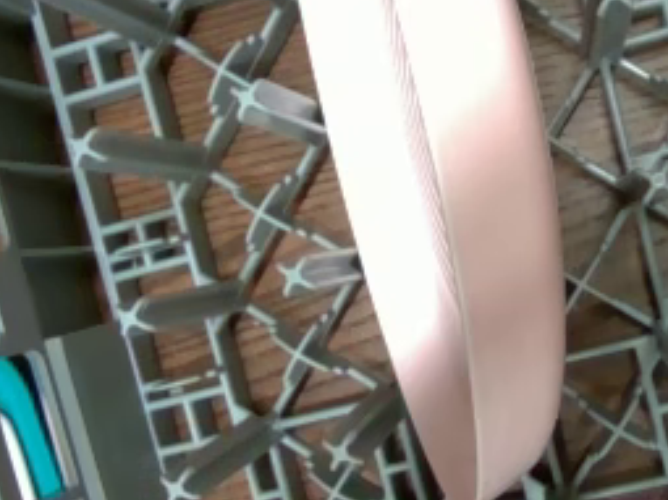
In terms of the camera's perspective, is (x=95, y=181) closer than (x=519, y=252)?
No

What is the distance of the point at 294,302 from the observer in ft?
1.118

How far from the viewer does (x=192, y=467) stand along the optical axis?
32.6 centimetres

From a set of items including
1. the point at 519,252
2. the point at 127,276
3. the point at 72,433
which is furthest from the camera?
the point at 127,276

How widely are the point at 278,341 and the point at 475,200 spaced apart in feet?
0.737

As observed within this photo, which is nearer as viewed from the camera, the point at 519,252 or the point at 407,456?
the point at 519,252

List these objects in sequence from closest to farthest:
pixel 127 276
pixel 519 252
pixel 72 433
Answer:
1. pixel 519 252
2. pixel 72 433
3. pixel 127 276

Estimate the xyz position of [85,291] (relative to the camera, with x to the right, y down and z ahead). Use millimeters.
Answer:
(-95, 17, 350)

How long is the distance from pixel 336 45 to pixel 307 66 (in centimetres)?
7.3

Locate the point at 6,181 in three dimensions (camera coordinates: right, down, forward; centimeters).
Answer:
(-11.2, -2.3, 31.8)

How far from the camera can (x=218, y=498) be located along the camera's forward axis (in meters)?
0.353

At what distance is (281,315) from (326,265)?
0.036 m

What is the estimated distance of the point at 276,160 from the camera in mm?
342

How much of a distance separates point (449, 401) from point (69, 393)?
14.5 cm

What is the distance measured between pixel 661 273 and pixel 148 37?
8.31 inches

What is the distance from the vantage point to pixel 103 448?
1.053 feet

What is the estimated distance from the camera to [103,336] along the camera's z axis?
1.117ft

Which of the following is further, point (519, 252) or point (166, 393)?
point (166, 393)

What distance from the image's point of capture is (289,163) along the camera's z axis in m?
0.341

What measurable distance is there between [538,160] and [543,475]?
0.718ft

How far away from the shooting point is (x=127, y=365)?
35.0 centimetres

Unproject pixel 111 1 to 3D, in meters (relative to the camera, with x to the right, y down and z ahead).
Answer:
(-0.076, -0.086, 0.317)

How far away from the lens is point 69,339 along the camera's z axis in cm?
31.8
